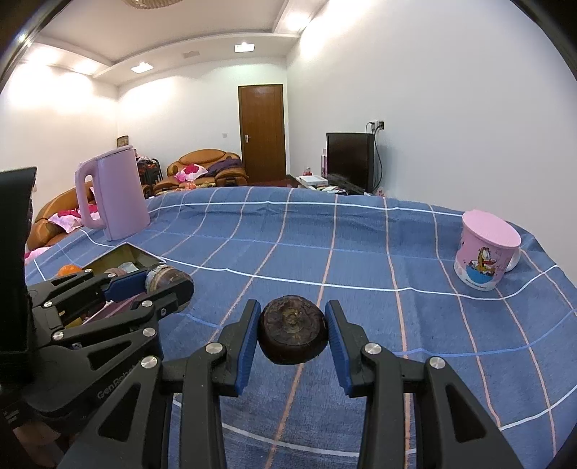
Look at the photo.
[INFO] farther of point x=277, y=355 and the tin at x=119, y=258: The tin at x=119, y=258
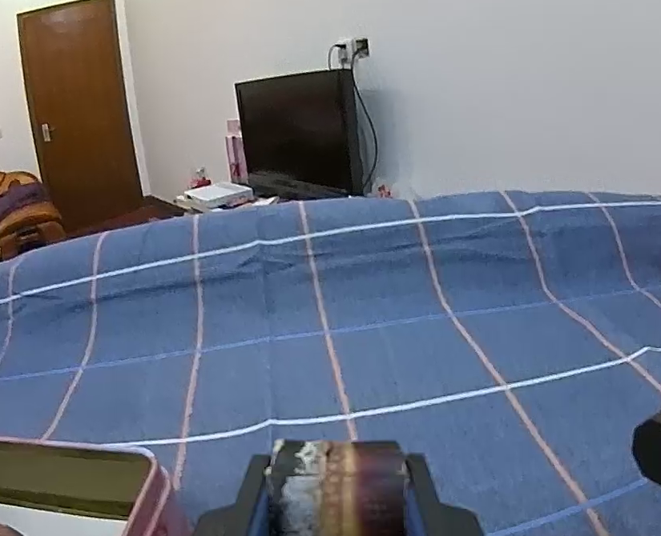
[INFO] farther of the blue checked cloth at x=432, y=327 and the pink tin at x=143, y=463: The blue checked cloth
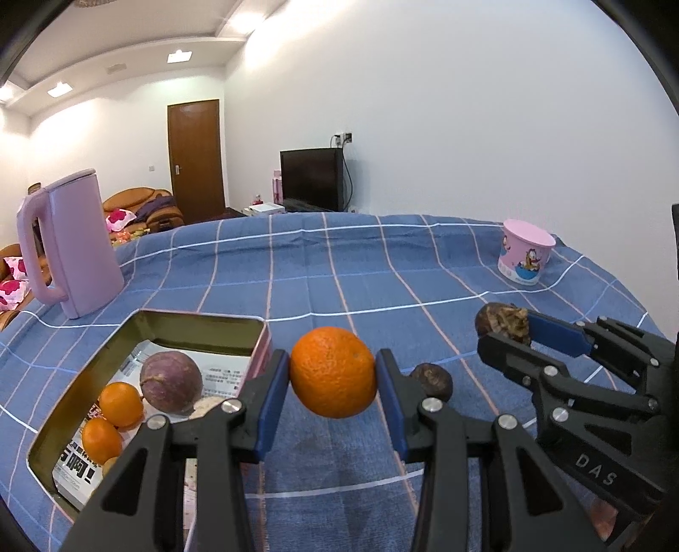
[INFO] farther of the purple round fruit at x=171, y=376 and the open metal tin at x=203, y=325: The open metal tin
